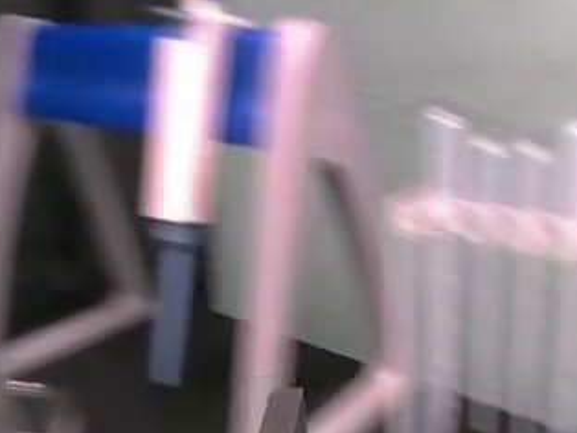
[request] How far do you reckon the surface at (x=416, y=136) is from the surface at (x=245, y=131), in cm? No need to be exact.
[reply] 47 cm.
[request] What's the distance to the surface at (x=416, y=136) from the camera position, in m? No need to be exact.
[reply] 0.86 m.
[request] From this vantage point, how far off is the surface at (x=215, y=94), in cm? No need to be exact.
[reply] 43 cm.
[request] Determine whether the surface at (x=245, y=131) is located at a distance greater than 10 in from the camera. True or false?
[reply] True.
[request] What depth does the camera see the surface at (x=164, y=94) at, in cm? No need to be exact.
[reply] 42 cm.
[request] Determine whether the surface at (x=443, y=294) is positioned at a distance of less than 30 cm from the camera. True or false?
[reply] False.
